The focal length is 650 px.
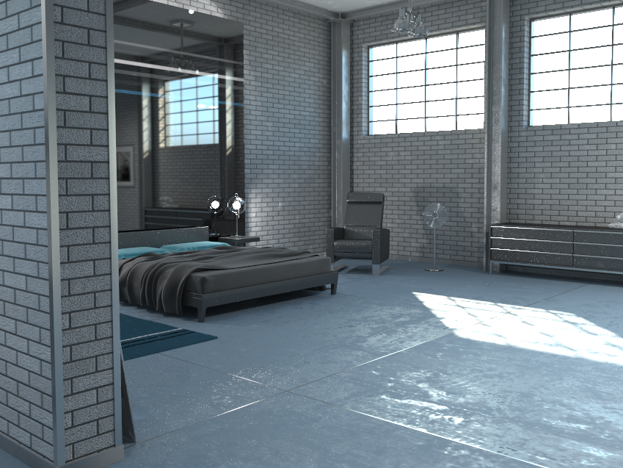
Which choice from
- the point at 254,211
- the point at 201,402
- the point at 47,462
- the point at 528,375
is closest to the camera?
the point at 47,462

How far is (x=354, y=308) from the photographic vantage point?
6549 millimetres

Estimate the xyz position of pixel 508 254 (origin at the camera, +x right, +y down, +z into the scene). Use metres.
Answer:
(2.62, 0.27, 8.59)

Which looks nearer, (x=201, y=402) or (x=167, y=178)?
(x=201, y=402)

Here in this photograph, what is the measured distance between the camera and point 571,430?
11.0ft

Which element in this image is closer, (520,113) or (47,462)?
(47,462)

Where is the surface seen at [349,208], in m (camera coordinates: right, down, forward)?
(0.56, -0.38, 9.48)

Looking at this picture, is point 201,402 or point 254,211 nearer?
point 201,402

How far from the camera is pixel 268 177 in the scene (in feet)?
32.4

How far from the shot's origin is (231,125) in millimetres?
9103

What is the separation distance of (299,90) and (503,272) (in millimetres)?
4212

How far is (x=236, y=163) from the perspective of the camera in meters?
9.21

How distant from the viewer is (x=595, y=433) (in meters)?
3.31

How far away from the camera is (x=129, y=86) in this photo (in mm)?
7882

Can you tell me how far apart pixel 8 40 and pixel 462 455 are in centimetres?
281

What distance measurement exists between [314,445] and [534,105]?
7.10 meters

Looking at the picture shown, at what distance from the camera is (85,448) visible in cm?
293

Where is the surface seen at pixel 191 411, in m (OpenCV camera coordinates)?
(-0.67, 0.99, 3.69)

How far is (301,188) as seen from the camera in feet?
34.3

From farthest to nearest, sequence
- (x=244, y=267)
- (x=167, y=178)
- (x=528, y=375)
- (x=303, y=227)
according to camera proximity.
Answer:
(x=303, y=227) → (x=167, y=178) → (x=244, y=267) → (x=528, y=375)

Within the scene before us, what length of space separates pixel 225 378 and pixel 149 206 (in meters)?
4.38

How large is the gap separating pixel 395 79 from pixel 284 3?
7.12 ft

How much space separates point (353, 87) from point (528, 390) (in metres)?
7.64
